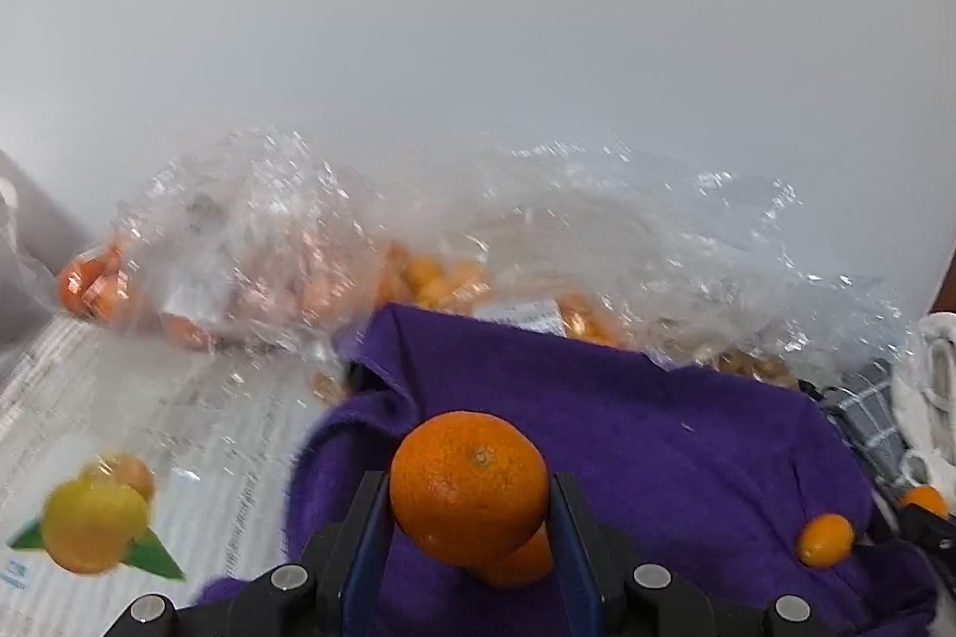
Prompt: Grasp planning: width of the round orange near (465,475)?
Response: ~3.9 centimetres

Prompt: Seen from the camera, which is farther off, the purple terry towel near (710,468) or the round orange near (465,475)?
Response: the purple terry towel

